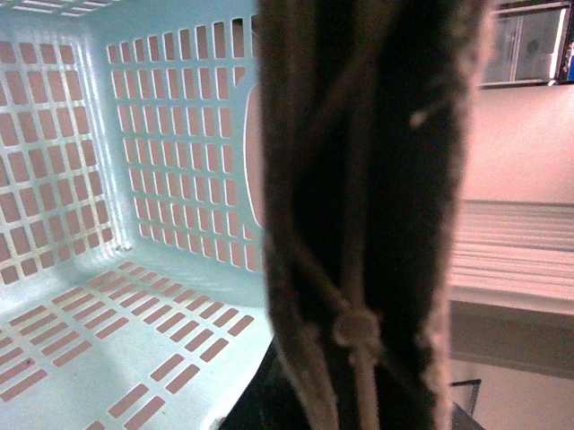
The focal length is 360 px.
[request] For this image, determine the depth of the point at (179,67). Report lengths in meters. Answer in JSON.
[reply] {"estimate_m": 0.261}
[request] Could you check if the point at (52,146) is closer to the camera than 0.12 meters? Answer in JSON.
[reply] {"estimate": false}
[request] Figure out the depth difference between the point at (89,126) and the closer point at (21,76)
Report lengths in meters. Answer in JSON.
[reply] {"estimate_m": 0.044}
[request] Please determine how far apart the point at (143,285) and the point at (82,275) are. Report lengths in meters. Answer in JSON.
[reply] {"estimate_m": 0.056}
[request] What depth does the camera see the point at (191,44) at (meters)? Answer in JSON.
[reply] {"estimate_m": 0.250}
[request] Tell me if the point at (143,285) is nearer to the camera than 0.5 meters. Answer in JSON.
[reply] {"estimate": true}
